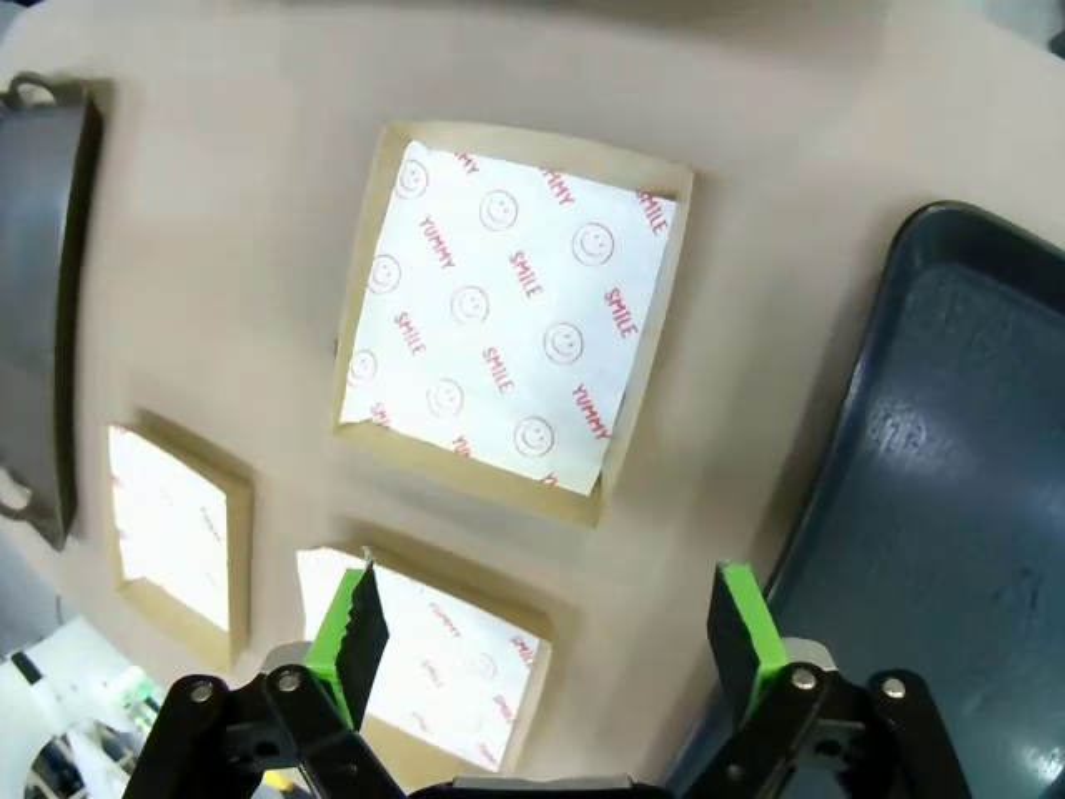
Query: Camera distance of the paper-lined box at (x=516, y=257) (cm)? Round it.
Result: 25
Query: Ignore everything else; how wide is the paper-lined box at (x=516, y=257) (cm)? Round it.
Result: 13
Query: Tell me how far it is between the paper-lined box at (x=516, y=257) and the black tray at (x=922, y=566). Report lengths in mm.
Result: 222
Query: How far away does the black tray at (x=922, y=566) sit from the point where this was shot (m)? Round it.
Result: 0.22
